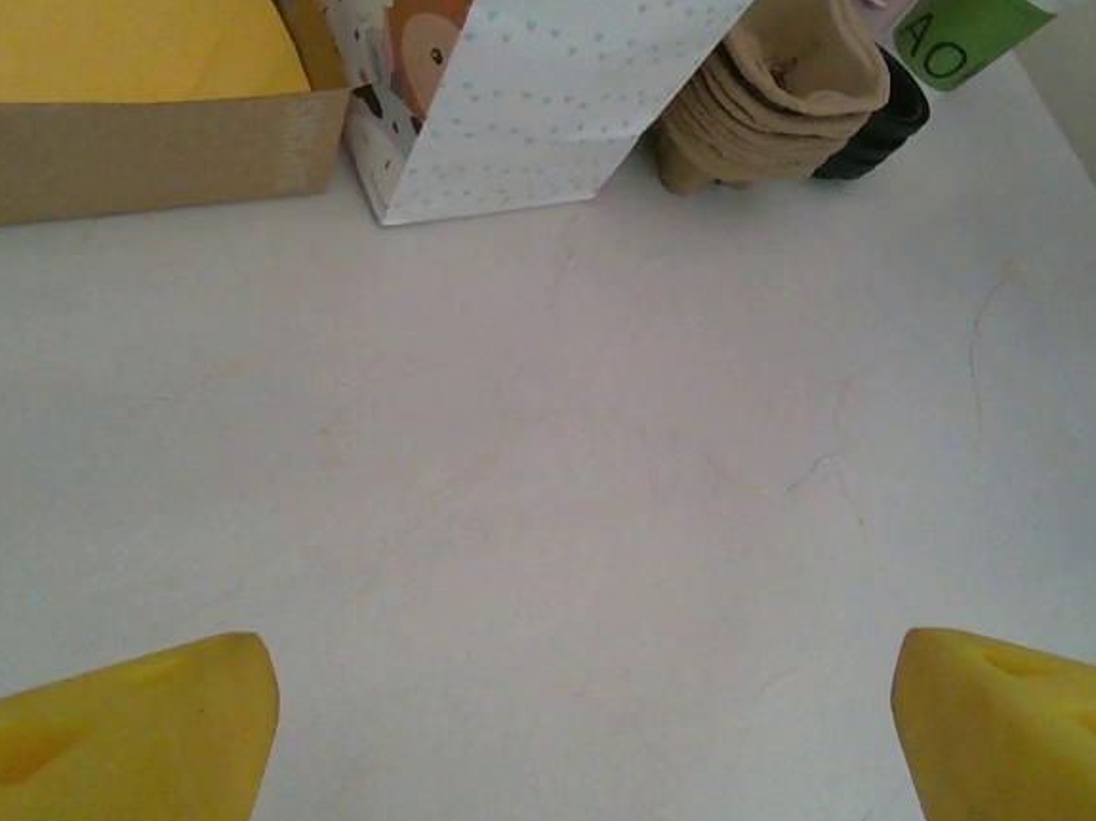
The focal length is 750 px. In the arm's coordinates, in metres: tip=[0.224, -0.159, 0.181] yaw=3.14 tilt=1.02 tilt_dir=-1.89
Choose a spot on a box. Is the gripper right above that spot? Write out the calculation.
Box: at (39, 162)
Spot straight below the gripper: (336, 743)
Error right in the picture ≈ -0.117 m
Error up in the picture ≈ 0.155 m
Picture right, in the arm's axes = (cos(yaw), sin(yaw)) = (cos(3.14), sin(3.14)) = (-1.000, 0.002)
Picture up, in the arm's axes = (-sin(yaw), cos(yaw)) = (-0.002, -1.000)
Move = error right · picture right + error up · picture up = -0.117 · (-1.000, 0.002) + 0.155 · (-0.002, -1.000) = (0.117, -0.155) m
New position = tip + move = (0.224, -0.159) + (0.117, -0.155) = (0.341, -0.314) m
Length of the move = √(0.117² + (-0.155)²) = 0.194 m
Lined up (within 0.02 m)? 0.194 ≥ 0.02, so no
